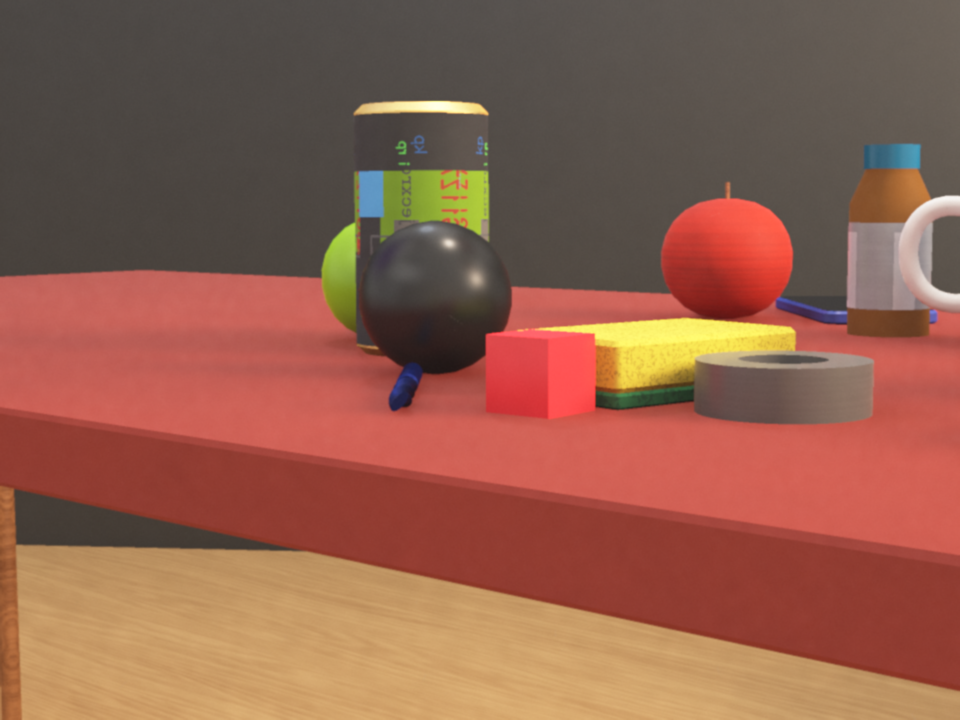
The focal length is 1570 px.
### Point [729, 496] or the block near [540, 373], farther from camera?
block near [540, 373]

### The ball near [434, 296] is how far from the camera (inches)? Roughly is fine.
26

### What's the camera depth reading for point [658, 196] (inches)? Roughly is fine.
136

### I want to know how far point [653, 139] is from the camera. Report lengths in inches. Roughly is fine.
136

### Which one's nearer, point [502, 409] or point [934, 184]?
point [502, 409]

